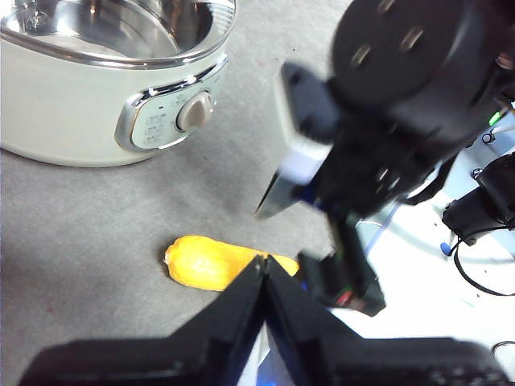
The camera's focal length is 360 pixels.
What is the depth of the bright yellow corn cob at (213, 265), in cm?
30.9
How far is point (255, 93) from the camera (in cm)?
50.0
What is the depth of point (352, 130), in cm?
19.1
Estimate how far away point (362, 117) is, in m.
0.185
